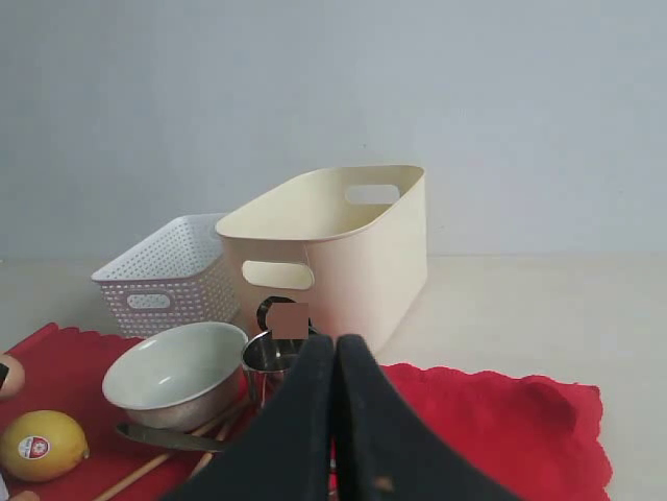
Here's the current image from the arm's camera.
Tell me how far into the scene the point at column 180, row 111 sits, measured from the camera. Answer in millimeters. 688 millimetres
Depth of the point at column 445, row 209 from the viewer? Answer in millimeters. 646 millimetres
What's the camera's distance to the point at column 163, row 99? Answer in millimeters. 688 millimetres
